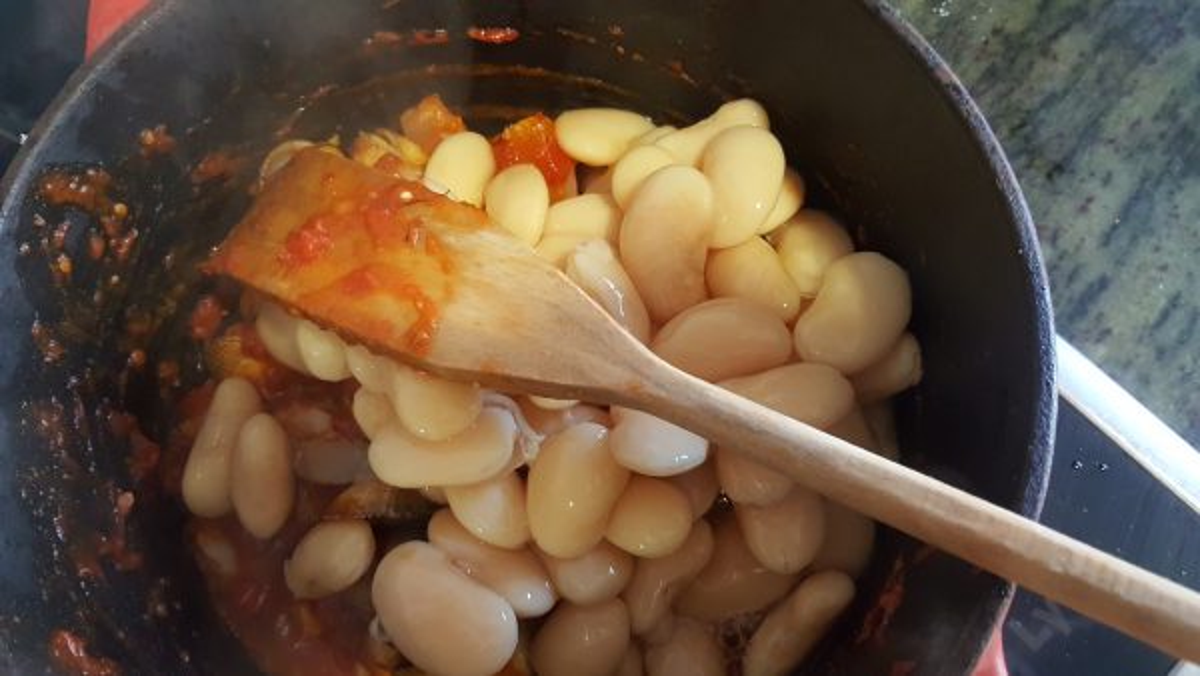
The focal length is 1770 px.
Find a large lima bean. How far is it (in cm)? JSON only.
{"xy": [669, 241], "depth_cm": 34.1}
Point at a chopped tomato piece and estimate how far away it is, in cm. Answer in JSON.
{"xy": [535, 151], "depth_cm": 36.8}
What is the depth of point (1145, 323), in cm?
37.6
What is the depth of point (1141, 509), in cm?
34.3
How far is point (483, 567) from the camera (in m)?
0.337
